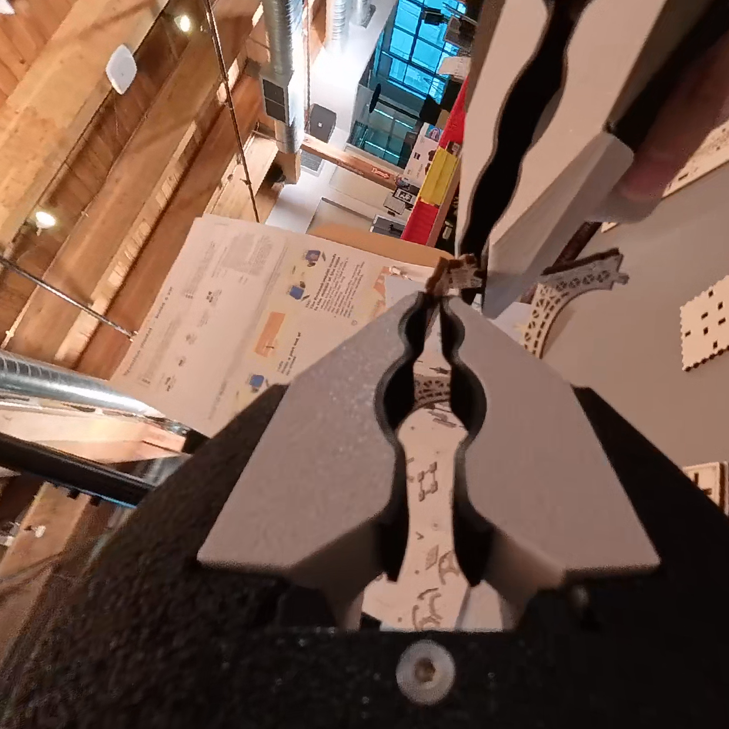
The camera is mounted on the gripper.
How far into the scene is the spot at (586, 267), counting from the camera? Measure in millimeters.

139

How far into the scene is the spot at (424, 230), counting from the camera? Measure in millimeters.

2022

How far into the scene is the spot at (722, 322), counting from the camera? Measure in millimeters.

225

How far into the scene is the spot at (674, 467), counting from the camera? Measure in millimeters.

73

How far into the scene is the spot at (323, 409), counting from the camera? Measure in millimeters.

93

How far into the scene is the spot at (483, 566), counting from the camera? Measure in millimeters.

72

